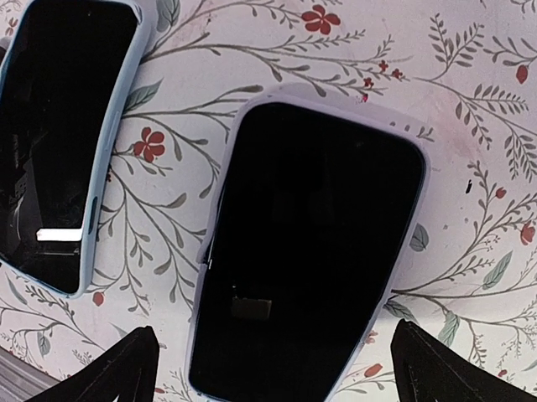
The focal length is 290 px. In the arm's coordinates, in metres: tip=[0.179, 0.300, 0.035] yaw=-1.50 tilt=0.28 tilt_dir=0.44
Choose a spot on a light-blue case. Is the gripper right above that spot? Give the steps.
Light-blue case: at (126, 77)
Spot straight below the gripper: (277, 317)
Offset right in the image ≈ -0.060 m
Offset up in the image ≈ 0.100 m
Image right, in the arm's axes = (cos(yaw), sin(yaw)) = (cos(-1.50), sin(-1.50)) = (0.071, -0.997)
Image up, in the arm's axes = (-sin(yaw), cos(yaw)) = (0.997, 0.071)
Move = offset right · image right + offset up · image up = -0.060 · (0.071, -0.997) + 0.100 · (0.997, 0.071) = (0.095, 0.067) m
Target = tip + move = (0.179, 0.300) + (0.095, 0.067) = (0.274, 0.367) m
Distance to move = √(0.095² + 0.067²) = 0.116 m
Lined up (within 0.02 m)? 0.116 ≥ 0.02, so no
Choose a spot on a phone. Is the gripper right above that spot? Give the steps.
Phone: at (70, 64)
Spot straight below the gripper: (277, 317)
Offset right in the image ≈ -0.087 m
Offset up in the image ≈ 0.111 m
Image right, in the arm's axes = (cos(yaw), sin(yaw)) = (cos(-1.50), sin(-1.50)) = (0.071, -0.997)
Image up, in the arm's axes = (-sin(yaw), cos(yaw)) = (0.997, 0.071)
Move = offset right · image right + offset up · image up = -0.087 · (0.071, -0.997) + 0.111 · (0.997, 0.071) = (0.104, 0.095) m
Target = tip + move = (0.179, 0.300) + (0.104, 0.095) = (0.283, 0.395) m
Distance to move = √(0.104² + 0.095²) = 0.141 m
Lined up (within 0.02 m)? 0.141 ≥ 0.02, so no
